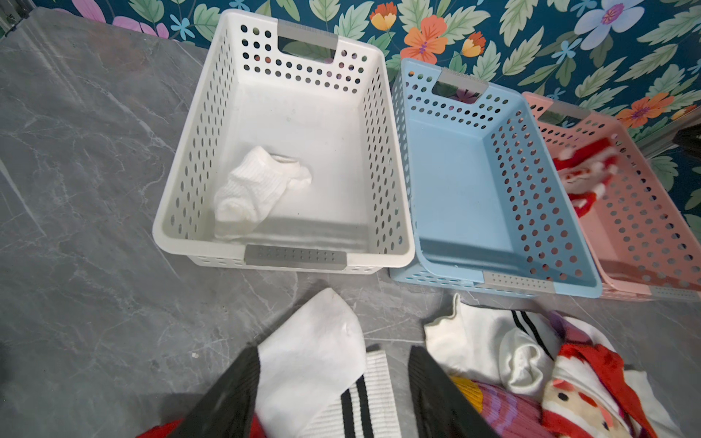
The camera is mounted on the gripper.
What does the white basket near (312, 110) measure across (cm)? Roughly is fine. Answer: From the image, the width of the white basket near (312, 110) is estimated at 21cm.
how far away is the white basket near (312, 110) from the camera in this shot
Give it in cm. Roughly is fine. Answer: The estimated depth of the white basket near (312, 110) from the camera is 37cm.
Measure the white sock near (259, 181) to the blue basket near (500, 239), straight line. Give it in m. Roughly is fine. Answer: In the real scene, the white sock near (259, 181) and the blue basket near (500, 239) are separated by 0.34m, point to point.
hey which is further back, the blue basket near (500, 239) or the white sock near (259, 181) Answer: Comparing the white sock near (259, 181) and the blue basket near (500, 239), the more distant object is the blue basket.
